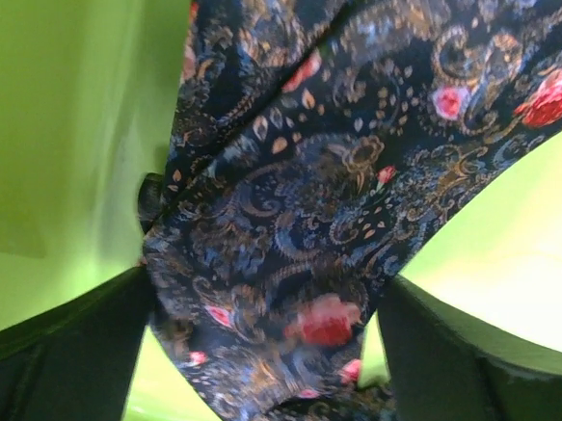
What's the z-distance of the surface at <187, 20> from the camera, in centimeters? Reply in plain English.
Approximately 10.3 cm.
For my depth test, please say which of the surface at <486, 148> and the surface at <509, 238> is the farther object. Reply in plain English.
The surface at <509, 238> sits farther back.
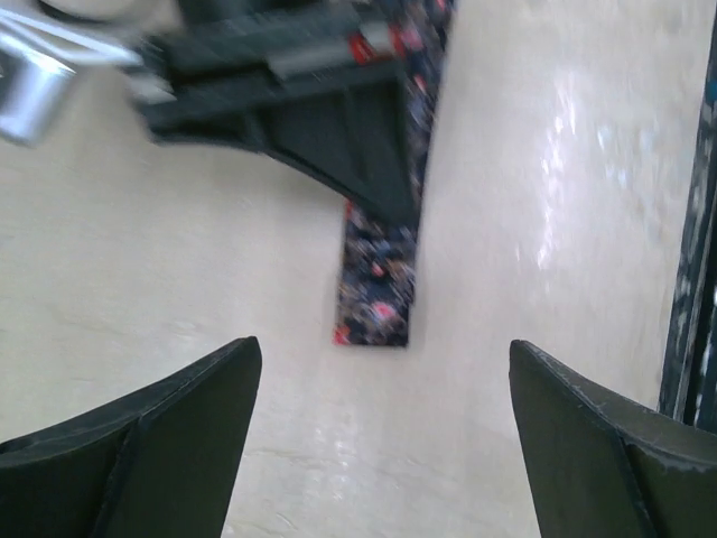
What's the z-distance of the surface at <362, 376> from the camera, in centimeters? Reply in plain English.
Approximately 26.0 cm.
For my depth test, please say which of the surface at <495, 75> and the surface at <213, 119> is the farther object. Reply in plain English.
The surface at <495, 75> sits farther back.
